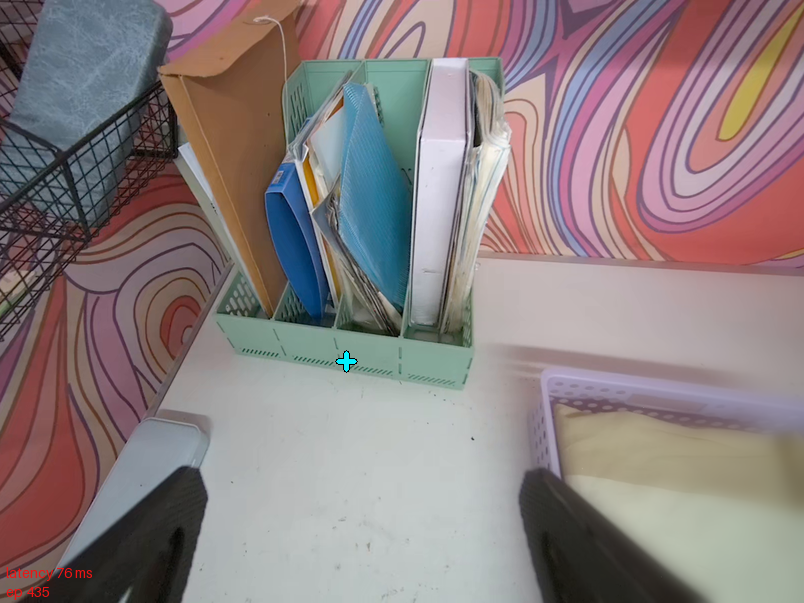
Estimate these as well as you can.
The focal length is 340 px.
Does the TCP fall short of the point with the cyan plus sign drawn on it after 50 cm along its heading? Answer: nope
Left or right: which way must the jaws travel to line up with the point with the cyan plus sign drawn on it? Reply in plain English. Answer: Left for the point with the cyan plus sign drawn on it.
